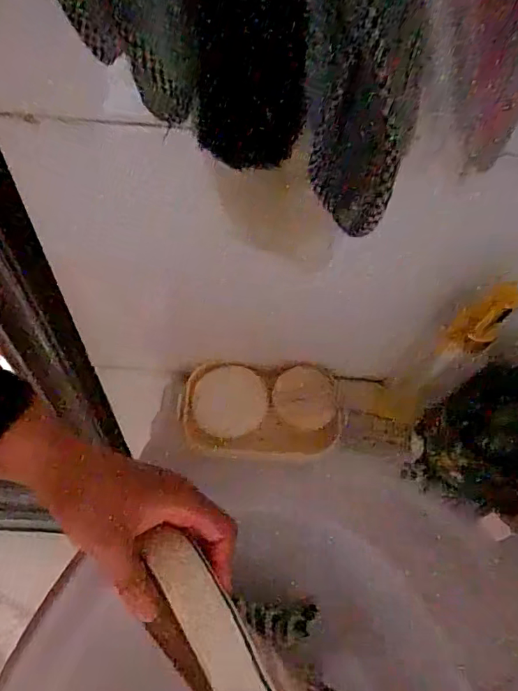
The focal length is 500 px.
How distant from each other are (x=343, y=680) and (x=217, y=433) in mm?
205

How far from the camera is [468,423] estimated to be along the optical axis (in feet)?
1.24

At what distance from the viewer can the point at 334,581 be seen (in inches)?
15.41

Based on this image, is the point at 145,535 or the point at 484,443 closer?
the point at 145,535

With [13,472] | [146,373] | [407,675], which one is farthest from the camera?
[146,373]

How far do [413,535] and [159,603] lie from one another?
0.20 m

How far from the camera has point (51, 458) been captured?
30.0 cm

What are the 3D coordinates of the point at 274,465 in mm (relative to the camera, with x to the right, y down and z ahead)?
(12, 99, 415)

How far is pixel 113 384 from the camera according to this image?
472 millimetres

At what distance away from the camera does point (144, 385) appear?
476mm

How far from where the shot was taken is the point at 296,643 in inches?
15.04

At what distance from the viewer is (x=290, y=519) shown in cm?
40.1

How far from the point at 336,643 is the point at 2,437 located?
0.28 metres

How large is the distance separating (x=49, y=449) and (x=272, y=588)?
20.5 cm

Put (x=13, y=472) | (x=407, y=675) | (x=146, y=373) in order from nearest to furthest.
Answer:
(x=13, y=472)
(x=407, y=675)
(x=146, y=373)

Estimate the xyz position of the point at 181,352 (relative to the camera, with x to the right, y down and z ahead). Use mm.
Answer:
(-72, 7, 467)

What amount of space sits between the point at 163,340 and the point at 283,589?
0.23 m

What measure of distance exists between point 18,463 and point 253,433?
0.610ft

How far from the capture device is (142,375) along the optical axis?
47.2 centimetres

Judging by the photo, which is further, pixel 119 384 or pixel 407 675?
pixel 119 384

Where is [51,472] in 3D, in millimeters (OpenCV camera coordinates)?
(-122, 74, 296)

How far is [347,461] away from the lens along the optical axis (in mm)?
415

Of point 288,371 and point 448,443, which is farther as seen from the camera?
point 288,371
